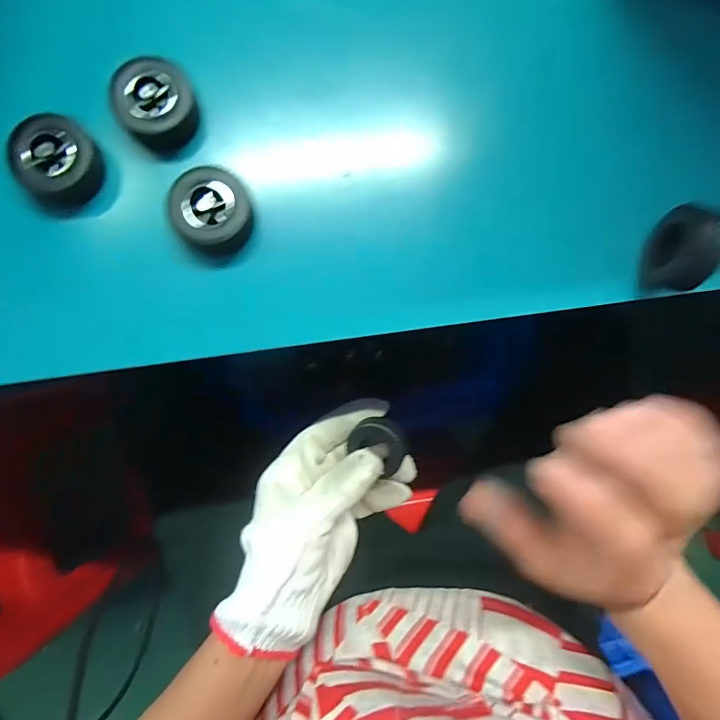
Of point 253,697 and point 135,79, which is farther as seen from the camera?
point 253,697

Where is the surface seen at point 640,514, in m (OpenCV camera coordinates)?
(0.102, 0.056, 0.161)

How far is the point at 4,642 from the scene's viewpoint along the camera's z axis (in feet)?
1.546

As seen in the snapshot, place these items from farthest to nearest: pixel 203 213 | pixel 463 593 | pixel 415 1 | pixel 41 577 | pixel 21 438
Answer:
pixel 21 438, pixel 41 577, pixel 415 1, pixel 463 593, pixel 203 213

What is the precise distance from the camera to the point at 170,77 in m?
0.200

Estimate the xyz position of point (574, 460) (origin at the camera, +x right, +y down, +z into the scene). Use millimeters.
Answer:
(79, 37, 163)

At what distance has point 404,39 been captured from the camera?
448mm

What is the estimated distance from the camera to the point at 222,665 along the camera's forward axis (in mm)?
259

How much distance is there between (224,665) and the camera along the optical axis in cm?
25.9

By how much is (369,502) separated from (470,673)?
0.113 metres

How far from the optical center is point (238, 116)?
1.391 ft

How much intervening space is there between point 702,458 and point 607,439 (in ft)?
0.127

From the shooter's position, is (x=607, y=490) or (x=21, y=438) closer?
(x=607, y=490)

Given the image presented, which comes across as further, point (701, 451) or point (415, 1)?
point (415, 1)

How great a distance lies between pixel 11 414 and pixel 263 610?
526 millimetres

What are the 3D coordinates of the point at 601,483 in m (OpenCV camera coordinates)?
(0.087, 0.045, 0.160)

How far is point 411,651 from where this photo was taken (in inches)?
10.93

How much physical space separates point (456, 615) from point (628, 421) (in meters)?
0.195

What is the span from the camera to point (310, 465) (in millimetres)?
285

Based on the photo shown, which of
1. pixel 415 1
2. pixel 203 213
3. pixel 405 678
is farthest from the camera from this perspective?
pixel 415 1

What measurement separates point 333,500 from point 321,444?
4.3 centimetres

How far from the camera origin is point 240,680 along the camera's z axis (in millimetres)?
260

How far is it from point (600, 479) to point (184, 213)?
0.204 m
